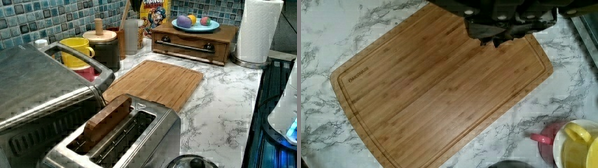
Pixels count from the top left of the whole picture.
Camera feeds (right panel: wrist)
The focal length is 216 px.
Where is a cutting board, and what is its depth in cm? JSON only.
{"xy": [441, 91], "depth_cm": 45.8}
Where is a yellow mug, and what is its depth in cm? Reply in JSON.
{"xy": [578, 147], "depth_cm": 32.9}
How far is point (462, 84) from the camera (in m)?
0.46
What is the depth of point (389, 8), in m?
0.51
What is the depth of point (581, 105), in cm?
47.5
